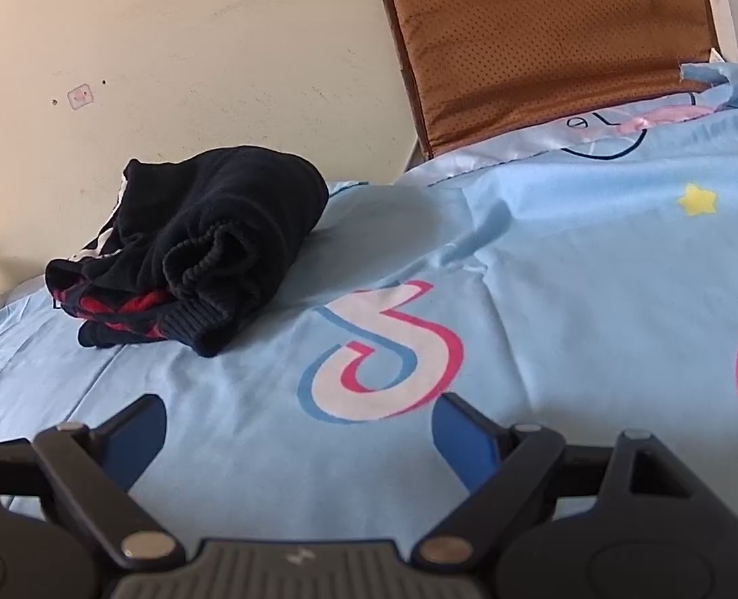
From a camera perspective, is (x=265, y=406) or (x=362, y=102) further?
(x=362, y=102)

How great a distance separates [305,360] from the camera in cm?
23.6

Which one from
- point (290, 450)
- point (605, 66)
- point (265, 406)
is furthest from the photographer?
point (605, 66)

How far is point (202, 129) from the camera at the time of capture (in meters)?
0.503

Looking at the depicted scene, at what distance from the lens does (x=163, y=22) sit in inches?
17.50

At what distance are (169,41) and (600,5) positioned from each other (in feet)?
1.479

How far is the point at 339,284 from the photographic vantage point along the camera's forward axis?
298mm

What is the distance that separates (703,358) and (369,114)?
41.7cm

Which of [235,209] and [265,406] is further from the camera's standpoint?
[235,209]

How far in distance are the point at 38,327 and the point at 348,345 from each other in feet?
1.193

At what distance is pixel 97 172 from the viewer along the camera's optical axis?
52.6cm

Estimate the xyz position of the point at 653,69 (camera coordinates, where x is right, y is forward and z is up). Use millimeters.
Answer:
(307, 426, 233)

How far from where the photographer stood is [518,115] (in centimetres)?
46.7

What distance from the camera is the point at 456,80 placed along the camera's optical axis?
453 millimetres

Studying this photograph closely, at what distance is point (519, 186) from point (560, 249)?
7.0cm

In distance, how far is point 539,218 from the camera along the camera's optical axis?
0.291 m

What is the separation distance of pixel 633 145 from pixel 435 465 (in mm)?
307

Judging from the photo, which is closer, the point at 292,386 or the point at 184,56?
the point at 292,386

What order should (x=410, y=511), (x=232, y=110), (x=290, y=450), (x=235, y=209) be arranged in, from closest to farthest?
(x=410, y=511)
(x=290, y=450)
(x=235, y=209)
(x=232, y=110)

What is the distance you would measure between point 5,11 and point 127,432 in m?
0.631

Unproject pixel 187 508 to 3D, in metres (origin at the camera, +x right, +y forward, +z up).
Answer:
(-0.066, 0.168, -0.079)

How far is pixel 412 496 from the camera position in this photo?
0.492 feet

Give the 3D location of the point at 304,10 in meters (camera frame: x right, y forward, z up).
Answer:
(-0.057, 0.441, 0.289)
